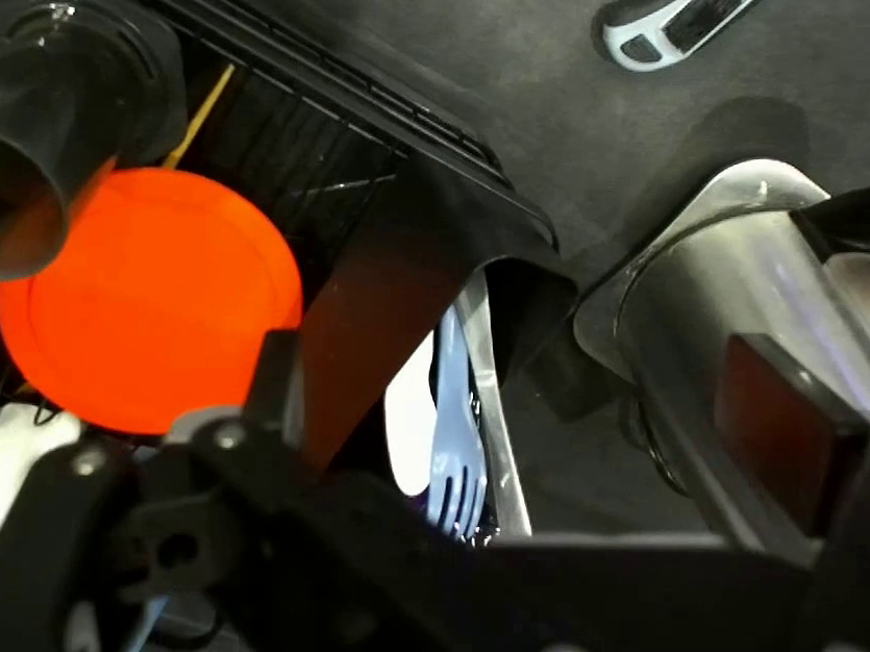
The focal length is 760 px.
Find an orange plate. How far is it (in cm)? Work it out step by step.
Pixel: (138, 322)
Edges: (57, 404), (257, 210)
Size in pixels = √((257 − 57)² + (404 − 210)²) = 279 px
Actual size ≈ 15.7 cm
Depth = focal length × actual size / size in pixels = 760 × 15.7 / 279 = 42.8 cm
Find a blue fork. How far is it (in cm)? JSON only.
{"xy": [457, 486], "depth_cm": 31.9}
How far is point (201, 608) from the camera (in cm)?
54.7
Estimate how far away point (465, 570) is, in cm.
8.1
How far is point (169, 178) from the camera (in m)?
0.378
